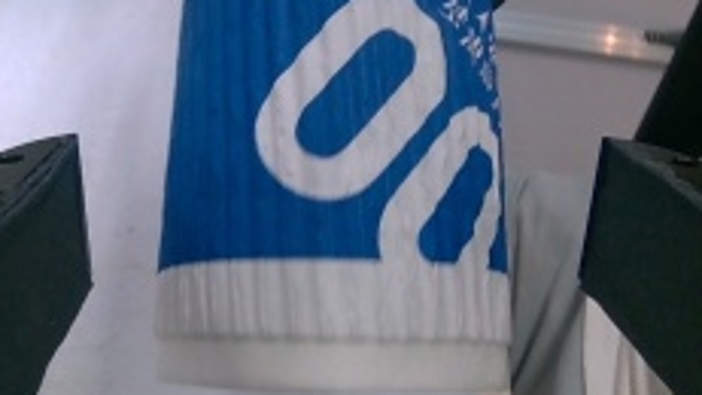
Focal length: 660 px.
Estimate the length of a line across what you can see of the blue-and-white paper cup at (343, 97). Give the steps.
True span ≈ 4.7 cm
Edge pixels: (177, 97), (496, 97)
Span in pixels = 496 − 177 = 319 px
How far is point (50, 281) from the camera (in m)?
0.090
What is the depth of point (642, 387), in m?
0.274
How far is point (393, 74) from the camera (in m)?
0.089
